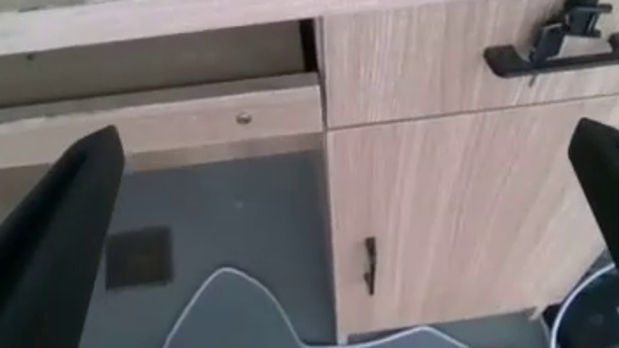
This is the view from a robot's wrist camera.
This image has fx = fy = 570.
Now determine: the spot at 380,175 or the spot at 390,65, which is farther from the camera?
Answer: spot at 380,175
